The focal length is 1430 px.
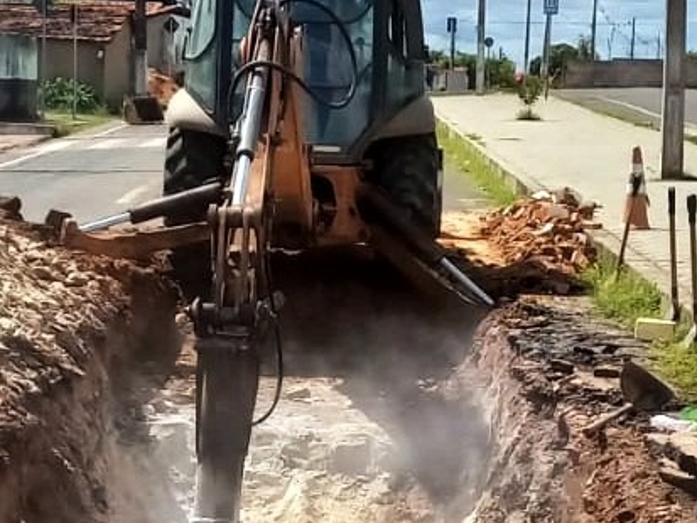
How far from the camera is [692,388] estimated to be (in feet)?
23.8

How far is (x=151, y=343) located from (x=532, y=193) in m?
7.67

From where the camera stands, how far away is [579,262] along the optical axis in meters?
11.5

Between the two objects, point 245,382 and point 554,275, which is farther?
point 554,275

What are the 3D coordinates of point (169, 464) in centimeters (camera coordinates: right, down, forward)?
(-103, 117, 818)

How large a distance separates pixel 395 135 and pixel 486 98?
37.8 metres

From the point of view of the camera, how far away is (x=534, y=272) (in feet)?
35.7

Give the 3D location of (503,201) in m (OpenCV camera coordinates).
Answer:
(1.87, -0.72, 17.25)

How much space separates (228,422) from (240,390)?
132mm

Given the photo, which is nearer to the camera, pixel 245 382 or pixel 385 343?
pixel 245 382

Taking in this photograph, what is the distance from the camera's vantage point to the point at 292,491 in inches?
318

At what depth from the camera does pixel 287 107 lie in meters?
7.59

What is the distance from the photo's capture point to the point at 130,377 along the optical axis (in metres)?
9.30

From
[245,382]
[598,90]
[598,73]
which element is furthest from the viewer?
[598,73]

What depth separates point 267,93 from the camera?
7061 millimetres

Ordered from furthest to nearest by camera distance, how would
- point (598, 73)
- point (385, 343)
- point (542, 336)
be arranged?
point (598, 73)
point (385, 343)
point (542, 336)

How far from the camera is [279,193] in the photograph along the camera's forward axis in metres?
8.40

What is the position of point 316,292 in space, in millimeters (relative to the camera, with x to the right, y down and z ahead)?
(-243, 236, 10813)

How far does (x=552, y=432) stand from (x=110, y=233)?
4492 mm

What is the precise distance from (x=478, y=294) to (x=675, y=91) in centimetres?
877

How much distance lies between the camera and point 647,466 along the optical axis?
593cm

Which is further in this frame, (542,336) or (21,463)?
(542,336)

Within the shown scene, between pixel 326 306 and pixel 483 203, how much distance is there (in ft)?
23.0
